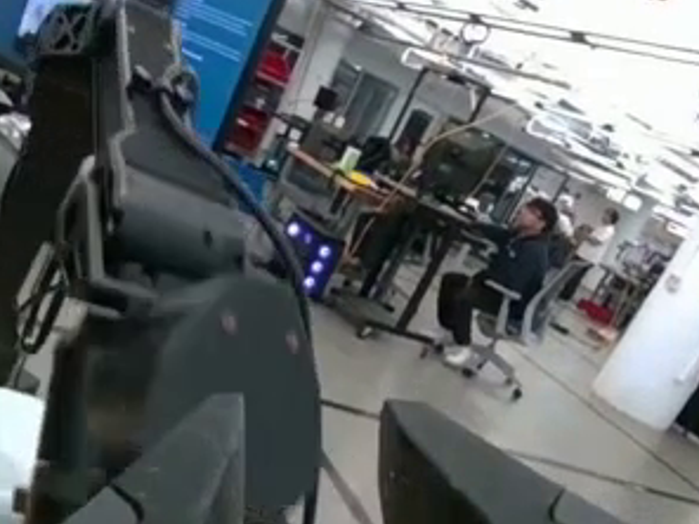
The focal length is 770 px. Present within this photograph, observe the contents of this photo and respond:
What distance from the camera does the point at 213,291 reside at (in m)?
0.237

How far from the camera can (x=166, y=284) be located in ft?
0.940

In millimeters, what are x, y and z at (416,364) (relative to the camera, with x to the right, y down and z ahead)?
(443, 711, 5373)

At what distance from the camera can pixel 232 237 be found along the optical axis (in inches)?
12.62

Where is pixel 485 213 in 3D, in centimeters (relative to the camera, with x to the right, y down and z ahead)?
(97.1, -35.0, 586.2)

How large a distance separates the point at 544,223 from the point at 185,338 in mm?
5743

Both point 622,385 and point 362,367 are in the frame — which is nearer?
point 362,367

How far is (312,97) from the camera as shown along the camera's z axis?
611.9cm

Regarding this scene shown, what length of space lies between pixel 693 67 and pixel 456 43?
168.4 cm

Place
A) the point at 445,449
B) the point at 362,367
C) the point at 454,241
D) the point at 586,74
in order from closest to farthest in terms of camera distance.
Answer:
the point at 445,449, the point at 362,367, the point at 454,241, the point at 586,74

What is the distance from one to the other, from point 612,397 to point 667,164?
1834 millimetres

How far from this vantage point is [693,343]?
6.053m

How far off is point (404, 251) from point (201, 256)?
216.89 inches

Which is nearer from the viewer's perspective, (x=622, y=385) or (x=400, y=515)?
(x=400, y=515)

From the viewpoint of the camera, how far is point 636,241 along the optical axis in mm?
6338

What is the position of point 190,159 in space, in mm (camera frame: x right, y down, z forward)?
(-74, -47, 350)

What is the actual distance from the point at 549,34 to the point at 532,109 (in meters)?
0.566

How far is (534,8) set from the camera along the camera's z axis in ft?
19.795

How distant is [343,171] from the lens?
5.692 m

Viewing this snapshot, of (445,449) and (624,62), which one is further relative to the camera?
(624,62)

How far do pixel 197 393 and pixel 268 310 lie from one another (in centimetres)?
3.7

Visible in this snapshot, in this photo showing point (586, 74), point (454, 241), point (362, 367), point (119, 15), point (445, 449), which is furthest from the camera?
point (586, 74)

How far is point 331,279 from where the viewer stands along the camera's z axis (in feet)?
18.777
